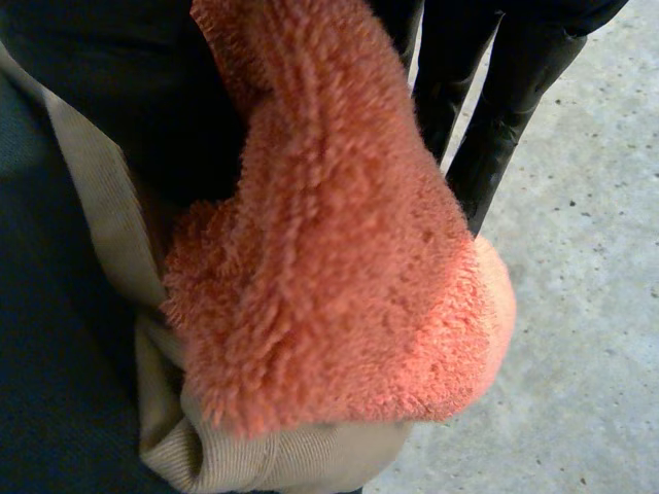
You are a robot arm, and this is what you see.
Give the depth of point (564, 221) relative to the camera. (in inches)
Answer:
~19.3 inches
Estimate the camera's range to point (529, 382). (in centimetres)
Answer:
~47.2 centimetres
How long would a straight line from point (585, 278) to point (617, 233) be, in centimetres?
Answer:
~6.8 centimetres
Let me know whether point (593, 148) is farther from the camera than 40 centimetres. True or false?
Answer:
true
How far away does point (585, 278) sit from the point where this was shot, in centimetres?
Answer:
~48.0 centimetres
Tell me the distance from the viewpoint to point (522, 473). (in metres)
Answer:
~0.461 metres
